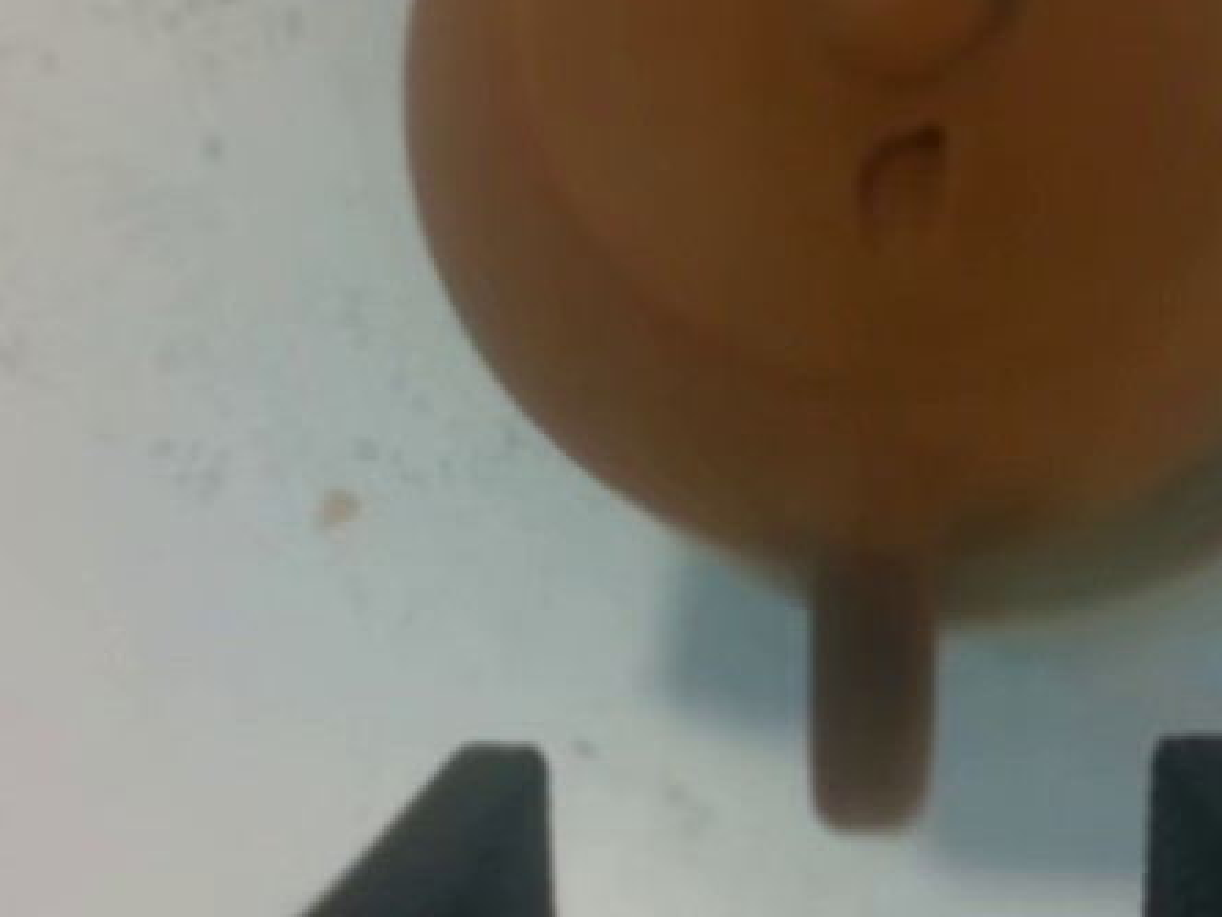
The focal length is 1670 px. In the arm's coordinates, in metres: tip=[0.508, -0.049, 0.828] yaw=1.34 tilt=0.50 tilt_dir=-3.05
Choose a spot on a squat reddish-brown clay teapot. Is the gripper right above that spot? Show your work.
Squat reddish-brown clay teapot: pixel (891, 89)
Where the gripper would land: (864, 753)
Error right in the image ≈ 0.004 m
Error up in the image ≈ 0.053 m
Image right, in the arm's axes = (cos(yaw), sin(yaw)) = (cos(1.34), sin(1.34)) = (0.229, 0.973)
Image up, in the arm's axes = (-sin(yaw), cos(yaw)) = (-0.973, 0.229)
Move = error right × image right + error up × image up = 0.004 × (0.229, 0.973) + 0.053 × (-0.973, 0.229) = (-0.051, 0.016) m
Goal = tip + move = (0.508, -0.049) + (-0.051, 0.016) = (0.457, -0.033) m
Distance to move = √((-0.051)² + 0.016²) = 0.053 m
Lined up (within 0.02 m)? 0.053 ≥ 0.02, so no
